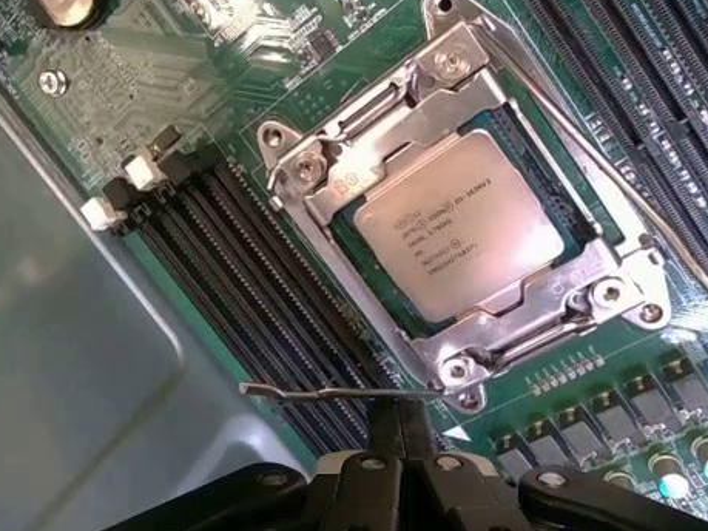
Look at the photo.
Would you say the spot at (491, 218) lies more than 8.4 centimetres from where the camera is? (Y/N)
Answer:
Y
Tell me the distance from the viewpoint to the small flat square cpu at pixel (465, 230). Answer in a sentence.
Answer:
It's about 15.5 centimetres away.
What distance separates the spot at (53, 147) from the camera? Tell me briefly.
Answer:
Estimated at 18.6 centimetres.
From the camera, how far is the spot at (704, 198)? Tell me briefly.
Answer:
Maybe 14.4 centimetres.
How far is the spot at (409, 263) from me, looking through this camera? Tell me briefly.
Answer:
Estimated at 16.2 centimetres.
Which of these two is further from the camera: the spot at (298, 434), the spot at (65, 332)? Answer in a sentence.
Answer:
The more distant is the spot at (298, 434).
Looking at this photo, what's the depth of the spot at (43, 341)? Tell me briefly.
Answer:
15.6 centimetres or so.
